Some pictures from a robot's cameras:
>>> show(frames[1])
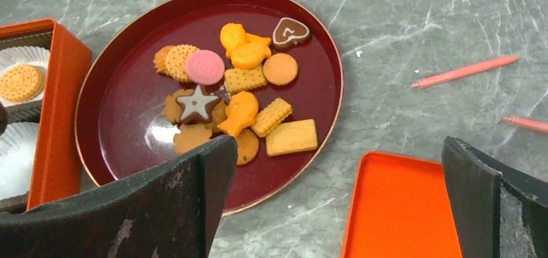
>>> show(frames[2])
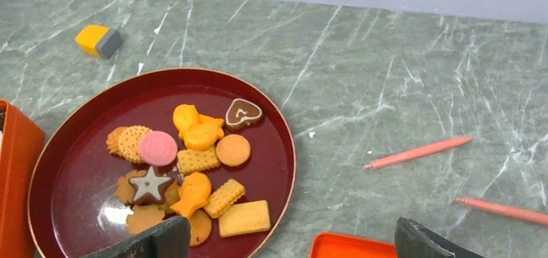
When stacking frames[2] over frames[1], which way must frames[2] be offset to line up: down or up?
Up.
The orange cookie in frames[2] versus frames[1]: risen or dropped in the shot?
Dropped.
